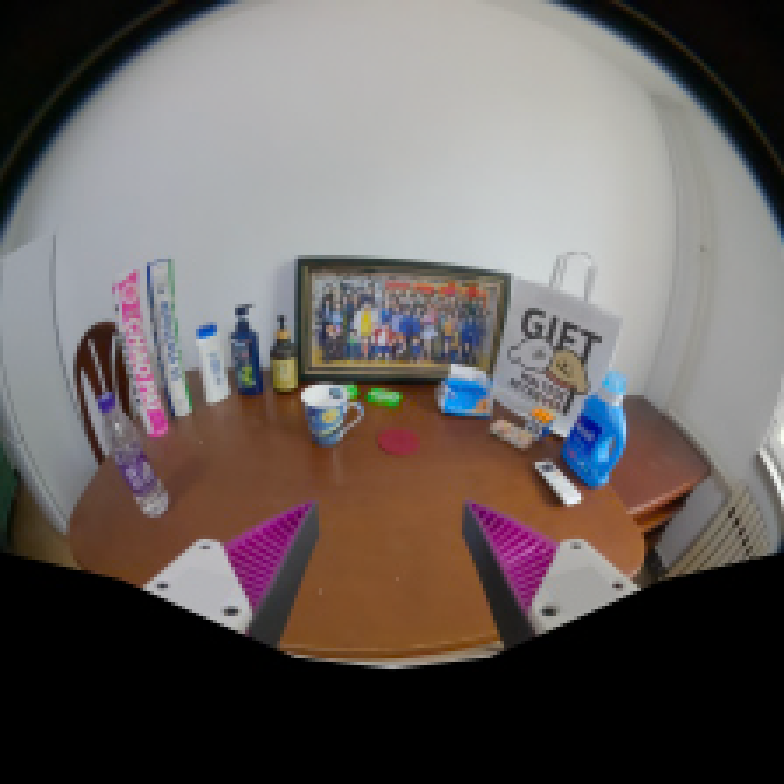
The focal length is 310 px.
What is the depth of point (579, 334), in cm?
60.3
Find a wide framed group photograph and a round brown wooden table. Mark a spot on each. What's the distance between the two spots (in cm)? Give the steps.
Wide framed group photograph: pixel (397, 320), depth ~ 82.5 cm
Round brown wooden table: pixel (351, 526), depth ~ 44.8 cm
Offset across the image ~ 41.5 cm
Depth offset = 82.5 - 44.8 = 37.7 cm
Distance = sqrt(offset across the image**2 + depth offset**2) = sqrt(41.5**2 + 37.7**2) = 56.1 cm
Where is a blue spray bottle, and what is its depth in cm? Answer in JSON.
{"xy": [600, 435], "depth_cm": 51.8}
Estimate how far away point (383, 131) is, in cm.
60.8
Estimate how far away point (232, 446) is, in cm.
57.5
